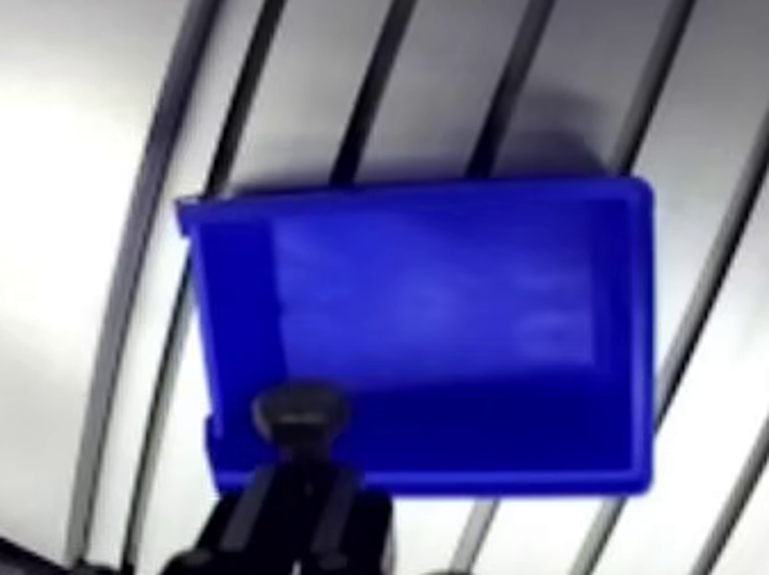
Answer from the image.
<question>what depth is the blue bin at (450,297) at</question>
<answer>34.4 centimeters from the camera.</answer>
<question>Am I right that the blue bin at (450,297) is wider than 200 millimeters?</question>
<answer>No.</answer>
